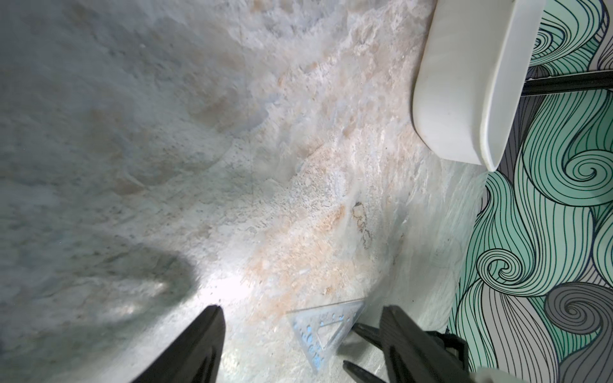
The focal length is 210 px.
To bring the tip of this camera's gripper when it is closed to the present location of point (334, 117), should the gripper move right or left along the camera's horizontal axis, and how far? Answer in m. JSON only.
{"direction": "right", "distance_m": 0.022}

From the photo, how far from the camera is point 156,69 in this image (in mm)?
79

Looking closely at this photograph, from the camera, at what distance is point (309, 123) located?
0.133m

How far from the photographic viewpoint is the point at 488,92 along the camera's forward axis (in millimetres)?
162

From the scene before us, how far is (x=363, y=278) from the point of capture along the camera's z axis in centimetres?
22.1

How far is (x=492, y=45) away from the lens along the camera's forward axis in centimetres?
16.1

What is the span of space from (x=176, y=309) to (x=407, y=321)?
100 millimetres

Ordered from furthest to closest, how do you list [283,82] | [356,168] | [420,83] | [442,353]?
[420,83], [356,168], [283,82], [442,353]

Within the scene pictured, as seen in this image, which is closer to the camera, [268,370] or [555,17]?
[268,370]

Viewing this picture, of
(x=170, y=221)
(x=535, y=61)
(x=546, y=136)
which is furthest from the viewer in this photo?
(x=546, y=136)

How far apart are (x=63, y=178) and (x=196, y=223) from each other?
45mm

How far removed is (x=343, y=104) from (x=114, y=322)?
0.163 metres

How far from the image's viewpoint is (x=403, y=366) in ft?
0.262

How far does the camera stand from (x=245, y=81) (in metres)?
0.102

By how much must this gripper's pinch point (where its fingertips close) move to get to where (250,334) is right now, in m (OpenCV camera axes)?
(-0.032, 0.031, 0.038)

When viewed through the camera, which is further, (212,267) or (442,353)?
(212,267)

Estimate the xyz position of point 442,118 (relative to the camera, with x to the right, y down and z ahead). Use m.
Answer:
(0.128, -0.065, 0.196)

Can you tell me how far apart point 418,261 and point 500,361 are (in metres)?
0.593

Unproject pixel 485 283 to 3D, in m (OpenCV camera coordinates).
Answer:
(0.567, 0.255, 0.660)

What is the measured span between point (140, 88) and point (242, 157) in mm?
45

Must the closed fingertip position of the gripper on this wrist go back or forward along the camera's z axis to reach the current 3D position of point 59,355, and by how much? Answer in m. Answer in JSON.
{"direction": "back", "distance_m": 0.020}

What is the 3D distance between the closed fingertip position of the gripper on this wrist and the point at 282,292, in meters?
0.053

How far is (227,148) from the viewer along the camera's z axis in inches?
4.03

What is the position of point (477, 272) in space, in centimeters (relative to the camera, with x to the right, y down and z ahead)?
(55.2, 22.7, 67.6)

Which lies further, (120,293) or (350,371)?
(350,371)

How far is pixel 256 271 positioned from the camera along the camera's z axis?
0.127 metres

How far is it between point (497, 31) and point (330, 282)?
0.222 m
